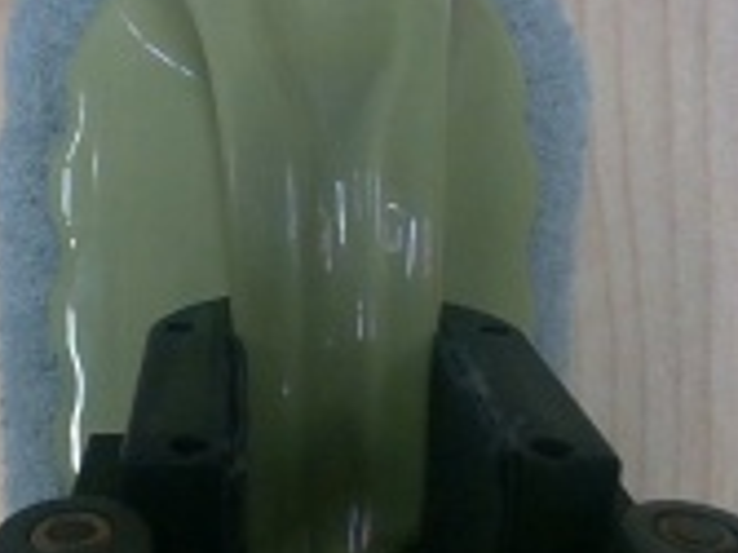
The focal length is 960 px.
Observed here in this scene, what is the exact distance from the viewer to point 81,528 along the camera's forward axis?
7.2cm

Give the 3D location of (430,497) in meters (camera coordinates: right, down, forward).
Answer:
(0.006, 0.022, 0.093)

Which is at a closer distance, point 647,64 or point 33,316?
point 33,316

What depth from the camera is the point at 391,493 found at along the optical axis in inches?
3.70

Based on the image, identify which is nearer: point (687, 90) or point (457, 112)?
point (457, 112)

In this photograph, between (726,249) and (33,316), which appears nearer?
(33,316)

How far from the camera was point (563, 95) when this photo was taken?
12.9 centimetres

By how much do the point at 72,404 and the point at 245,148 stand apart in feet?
0.131

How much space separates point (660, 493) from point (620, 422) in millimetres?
15

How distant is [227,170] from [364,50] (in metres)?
0.017

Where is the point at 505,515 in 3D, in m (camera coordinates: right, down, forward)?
(0.011, 0.019, 0.077)

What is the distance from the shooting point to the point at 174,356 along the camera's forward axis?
0.089 meters

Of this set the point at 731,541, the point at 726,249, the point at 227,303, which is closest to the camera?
the point at 731,541

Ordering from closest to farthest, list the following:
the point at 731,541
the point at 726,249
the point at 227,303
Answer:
the point at 731,541 < the point at 227,303 < the point at 726,249

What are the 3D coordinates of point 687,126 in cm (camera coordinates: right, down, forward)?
(5.5, -2.6, 17.9)

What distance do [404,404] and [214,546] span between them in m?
0.027

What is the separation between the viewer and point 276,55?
3.60 inches

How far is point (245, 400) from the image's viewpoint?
8.6 centimetres

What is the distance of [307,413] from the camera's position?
0.304 ft

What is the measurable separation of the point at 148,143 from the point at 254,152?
1.4 cm

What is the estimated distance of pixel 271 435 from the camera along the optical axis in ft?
0.304

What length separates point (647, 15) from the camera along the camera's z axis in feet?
0.592
